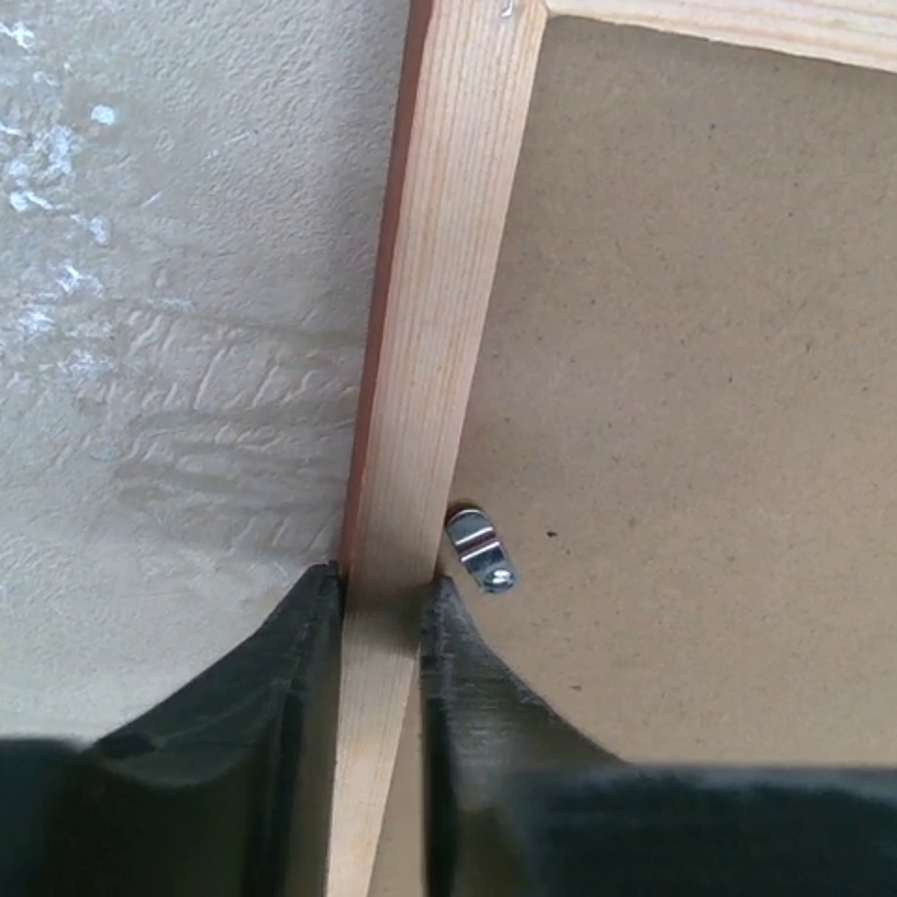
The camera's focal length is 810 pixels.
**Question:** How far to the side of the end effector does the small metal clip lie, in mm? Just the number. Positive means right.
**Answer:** 17

